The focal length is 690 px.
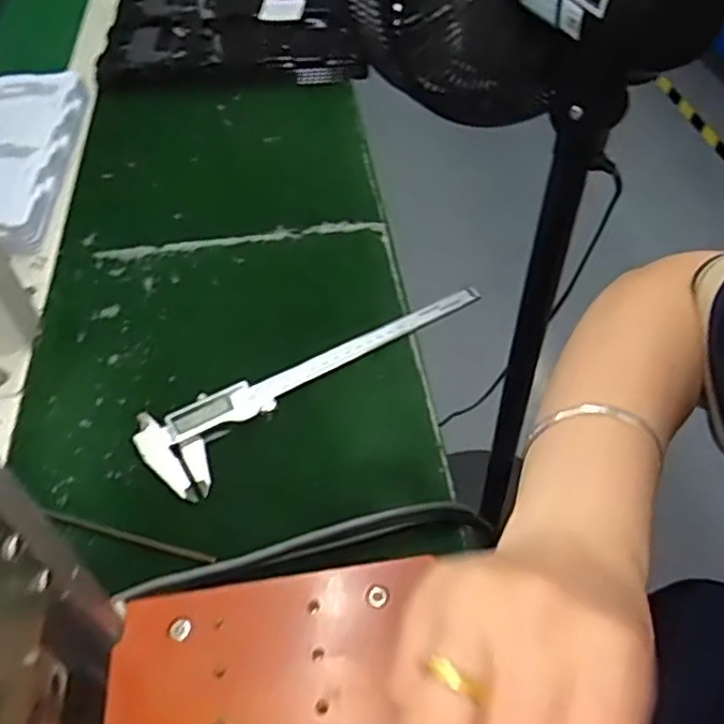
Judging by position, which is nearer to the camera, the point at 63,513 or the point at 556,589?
the point at 556,589

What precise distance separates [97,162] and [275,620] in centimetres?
56.2

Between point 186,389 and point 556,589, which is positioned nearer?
point 556,589

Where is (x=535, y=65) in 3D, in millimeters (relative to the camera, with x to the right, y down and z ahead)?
(160, -273, 618)

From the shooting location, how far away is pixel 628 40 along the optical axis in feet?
1.656

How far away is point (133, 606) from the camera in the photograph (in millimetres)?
305

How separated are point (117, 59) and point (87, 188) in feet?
0.665

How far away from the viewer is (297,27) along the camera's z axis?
33.62 inches

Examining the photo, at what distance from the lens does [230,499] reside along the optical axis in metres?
0.457

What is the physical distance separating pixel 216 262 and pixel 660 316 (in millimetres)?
392

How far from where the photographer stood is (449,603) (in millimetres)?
190

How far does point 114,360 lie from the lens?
0.538m

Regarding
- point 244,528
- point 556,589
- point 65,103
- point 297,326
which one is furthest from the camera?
point 65,103

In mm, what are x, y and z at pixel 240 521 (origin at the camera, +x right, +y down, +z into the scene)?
(-76, 101, 443)

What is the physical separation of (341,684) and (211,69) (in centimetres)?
71.0

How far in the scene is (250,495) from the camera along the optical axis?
1.502 ft

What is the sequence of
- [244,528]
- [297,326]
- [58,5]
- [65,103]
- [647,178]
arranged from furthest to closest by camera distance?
[58,5] → [647,178] → [65,103] → [297,326] → [244,528]

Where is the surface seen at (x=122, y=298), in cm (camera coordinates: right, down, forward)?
(-19.9, -5.3, 58.4)

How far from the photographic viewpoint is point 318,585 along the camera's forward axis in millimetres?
307

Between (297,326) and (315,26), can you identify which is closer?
(297,326)

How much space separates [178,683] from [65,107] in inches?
24.95

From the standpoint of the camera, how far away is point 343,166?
69.8 cm

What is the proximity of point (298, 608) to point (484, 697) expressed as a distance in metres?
0.148
